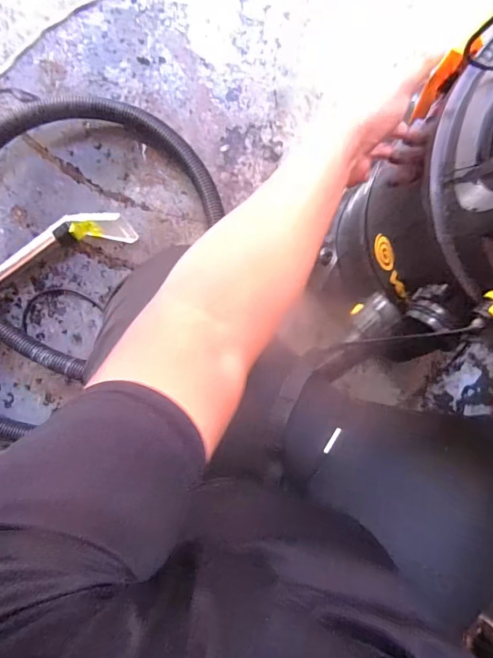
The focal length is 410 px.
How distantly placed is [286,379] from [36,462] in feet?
1.119

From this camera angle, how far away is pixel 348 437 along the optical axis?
49.1 cm

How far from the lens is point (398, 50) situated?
2.763ft

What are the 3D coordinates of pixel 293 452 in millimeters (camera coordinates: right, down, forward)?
(54, 145, 468)

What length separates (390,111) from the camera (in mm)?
410

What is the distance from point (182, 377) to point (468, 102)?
1.128 ft

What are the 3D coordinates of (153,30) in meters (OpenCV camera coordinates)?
(-0.186, -0.583, 0.843)

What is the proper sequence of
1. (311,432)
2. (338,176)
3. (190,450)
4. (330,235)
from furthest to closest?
(330,235)
(311,432)
(338,176)
(190,450)

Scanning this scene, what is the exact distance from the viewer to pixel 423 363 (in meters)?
0.869

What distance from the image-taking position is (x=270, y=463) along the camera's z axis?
0.455m

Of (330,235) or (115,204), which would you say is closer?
(330,235)

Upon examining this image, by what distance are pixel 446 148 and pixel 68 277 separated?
720 mm

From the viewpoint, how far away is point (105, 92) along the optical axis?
0.845 m

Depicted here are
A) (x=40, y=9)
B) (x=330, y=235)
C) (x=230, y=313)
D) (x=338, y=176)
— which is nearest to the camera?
(x=230, y=313)

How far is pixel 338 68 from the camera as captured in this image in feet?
2.787

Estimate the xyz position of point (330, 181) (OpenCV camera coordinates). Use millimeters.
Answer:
(75, -132, 388)

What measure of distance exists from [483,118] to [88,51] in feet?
2.575

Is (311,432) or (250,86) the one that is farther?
(250,86)

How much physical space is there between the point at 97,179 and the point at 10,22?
0.342m

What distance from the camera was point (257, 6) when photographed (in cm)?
84.4

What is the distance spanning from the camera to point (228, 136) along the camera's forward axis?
85.5 centimetres

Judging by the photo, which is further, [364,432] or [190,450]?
[364,432]

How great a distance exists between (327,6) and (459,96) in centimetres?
62.3
